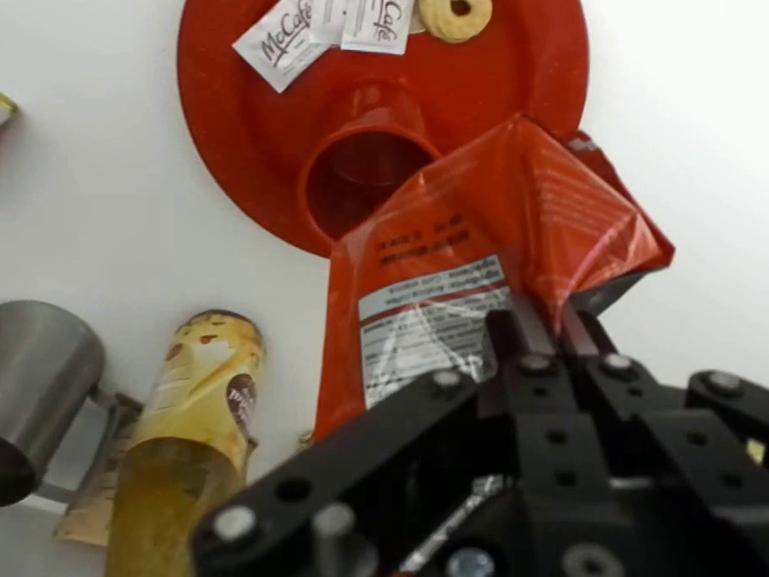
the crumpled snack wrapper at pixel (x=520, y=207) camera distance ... 17 cm
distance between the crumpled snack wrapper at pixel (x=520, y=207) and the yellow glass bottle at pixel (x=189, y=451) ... 32 cm
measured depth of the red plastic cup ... 43 cm
